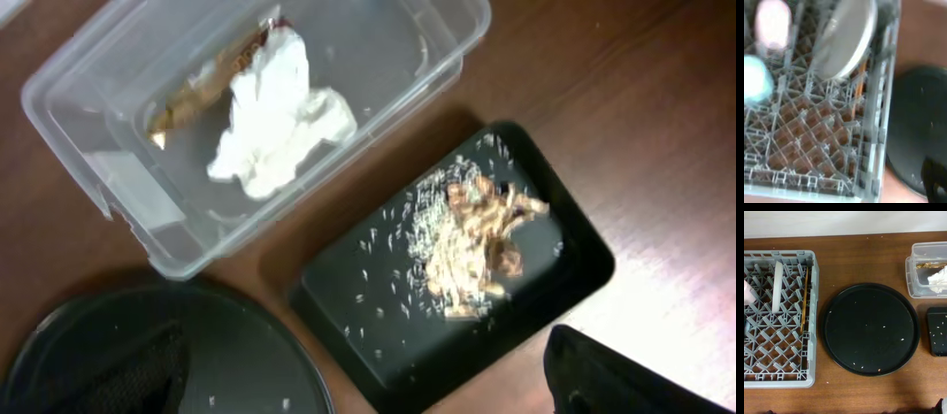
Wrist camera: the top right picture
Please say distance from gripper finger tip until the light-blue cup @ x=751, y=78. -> 25.8 cm
